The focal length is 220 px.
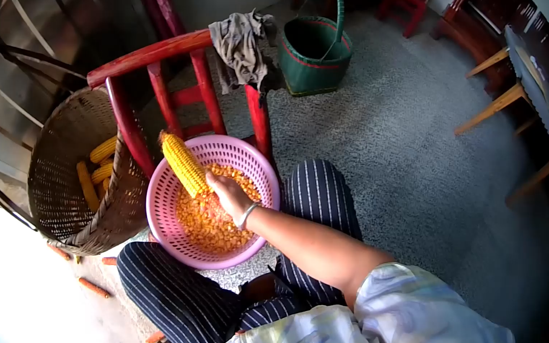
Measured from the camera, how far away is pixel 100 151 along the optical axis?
0.67 meters

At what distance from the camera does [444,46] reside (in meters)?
1.30

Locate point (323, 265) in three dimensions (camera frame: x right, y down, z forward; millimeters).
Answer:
(71, 139, 301)

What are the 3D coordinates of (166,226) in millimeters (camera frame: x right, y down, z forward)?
(-247, 132, 458)

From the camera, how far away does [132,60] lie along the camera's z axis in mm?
310

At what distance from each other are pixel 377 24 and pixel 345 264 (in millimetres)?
1517

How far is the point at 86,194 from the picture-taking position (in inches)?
25.09

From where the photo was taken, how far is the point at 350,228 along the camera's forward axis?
1.178ft

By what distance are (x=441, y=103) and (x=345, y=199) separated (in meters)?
1.22

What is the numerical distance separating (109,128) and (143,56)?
52.3cm

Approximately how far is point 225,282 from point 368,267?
0.60 metres

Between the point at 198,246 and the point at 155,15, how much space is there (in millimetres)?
792

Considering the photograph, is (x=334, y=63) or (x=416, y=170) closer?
(x=334, y=63)

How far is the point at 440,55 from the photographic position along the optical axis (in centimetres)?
120.7

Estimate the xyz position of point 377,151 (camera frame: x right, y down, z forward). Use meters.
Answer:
(0.449, -0.079, 0.892)

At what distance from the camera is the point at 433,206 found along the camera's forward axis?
84.8 cm

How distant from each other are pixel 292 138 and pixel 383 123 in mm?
450

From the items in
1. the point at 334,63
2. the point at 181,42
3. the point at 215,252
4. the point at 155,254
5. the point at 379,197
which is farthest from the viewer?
the point at 379,197

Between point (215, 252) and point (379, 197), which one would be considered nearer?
point (215, 252)

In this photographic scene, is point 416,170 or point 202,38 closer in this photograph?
point 202,38

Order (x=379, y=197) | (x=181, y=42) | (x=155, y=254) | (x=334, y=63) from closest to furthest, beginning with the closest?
(x=181, y=42) < (x=155, y=254) < (x=334, y=63) < (x=379, y=197)

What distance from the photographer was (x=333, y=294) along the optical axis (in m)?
0.34

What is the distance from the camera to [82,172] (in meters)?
0.62
